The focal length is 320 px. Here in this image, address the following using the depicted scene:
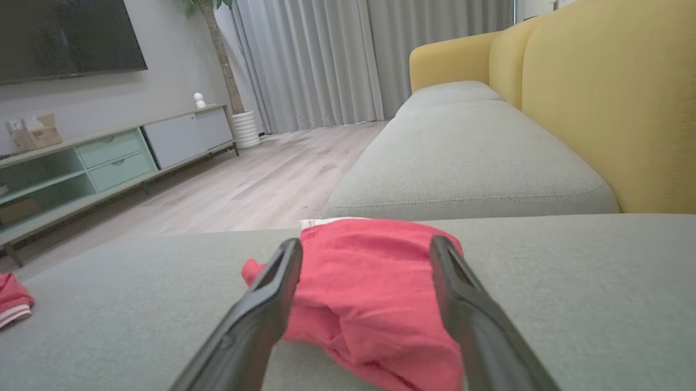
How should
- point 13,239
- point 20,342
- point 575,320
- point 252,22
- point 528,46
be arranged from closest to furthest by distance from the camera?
1. point 575,320
2. point 20,342
3. point 528,46
4. point 13,239
5. point 252,22

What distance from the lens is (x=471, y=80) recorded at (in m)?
2.56

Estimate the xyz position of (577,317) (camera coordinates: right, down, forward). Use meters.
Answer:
(0.178, 0.094, 0.227)

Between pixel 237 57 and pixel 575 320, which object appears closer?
pixel 575 320

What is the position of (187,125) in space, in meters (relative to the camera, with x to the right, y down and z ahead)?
(-1.283, -0.556, 2.630)

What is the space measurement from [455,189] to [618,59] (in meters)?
0.38

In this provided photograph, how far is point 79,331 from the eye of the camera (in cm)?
33.1

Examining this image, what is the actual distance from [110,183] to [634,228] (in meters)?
2.49

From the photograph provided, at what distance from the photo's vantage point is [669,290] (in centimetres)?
23.5

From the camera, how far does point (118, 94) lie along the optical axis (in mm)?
2505

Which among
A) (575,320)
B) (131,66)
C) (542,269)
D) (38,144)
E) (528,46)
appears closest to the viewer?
(575,320)

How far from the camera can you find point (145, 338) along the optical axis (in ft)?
0.97

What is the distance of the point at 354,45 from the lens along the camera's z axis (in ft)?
11.63

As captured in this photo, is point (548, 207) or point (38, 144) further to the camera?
point (38, 144)

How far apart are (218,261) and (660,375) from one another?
445 mm

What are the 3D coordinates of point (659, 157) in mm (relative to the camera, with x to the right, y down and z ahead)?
(483, -60, 461)

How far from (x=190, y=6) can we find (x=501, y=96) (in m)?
3.08

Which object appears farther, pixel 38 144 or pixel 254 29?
pixel 254 29

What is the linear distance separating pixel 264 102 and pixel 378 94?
57.10 inches

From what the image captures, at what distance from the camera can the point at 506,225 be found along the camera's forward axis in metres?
0.39

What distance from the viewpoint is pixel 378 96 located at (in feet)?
11.87

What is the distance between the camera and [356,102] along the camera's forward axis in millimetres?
3760

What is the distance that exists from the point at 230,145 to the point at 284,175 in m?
1.23
